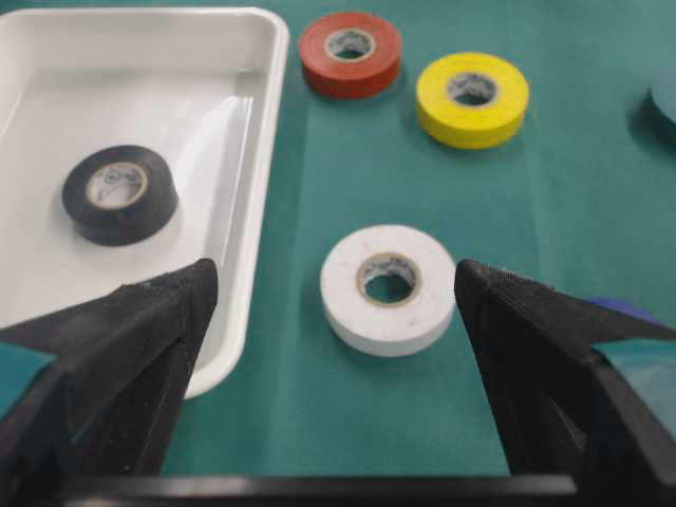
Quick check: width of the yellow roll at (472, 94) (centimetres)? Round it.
~7 cm.
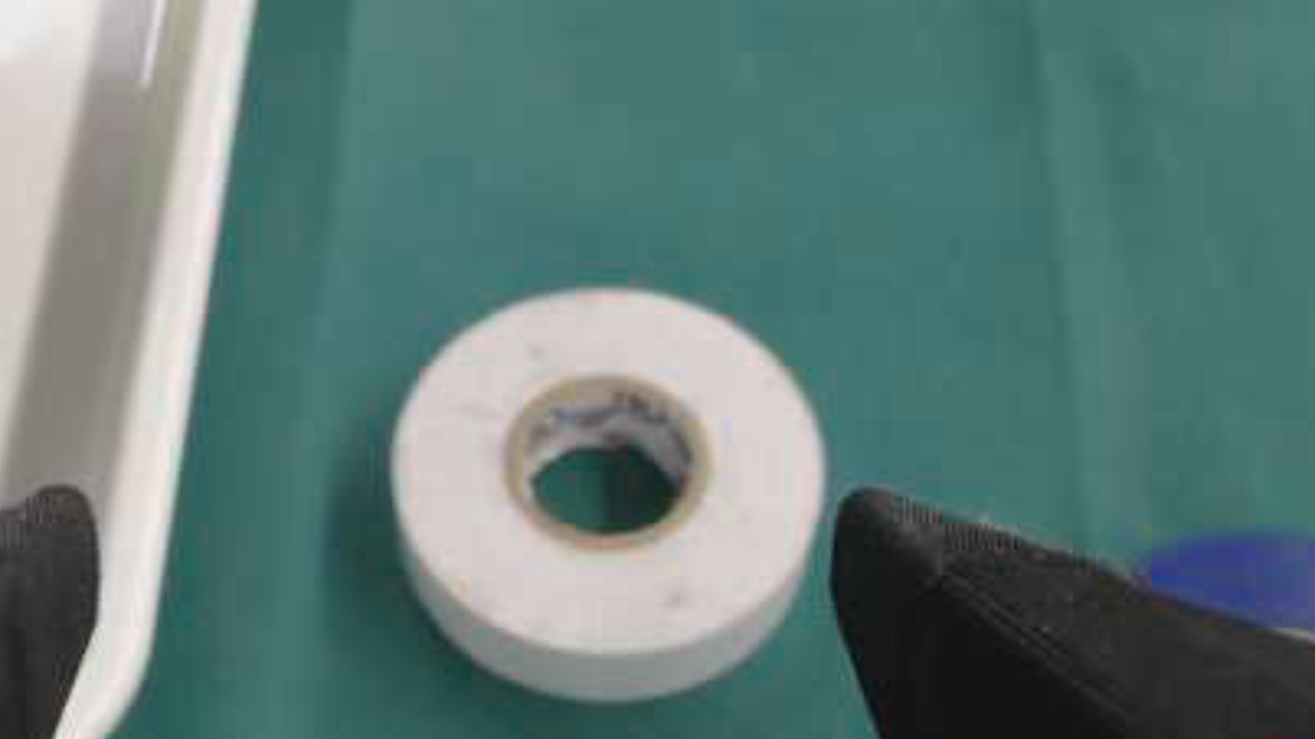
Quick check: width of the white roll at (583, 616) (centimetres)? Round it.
~7 cm.
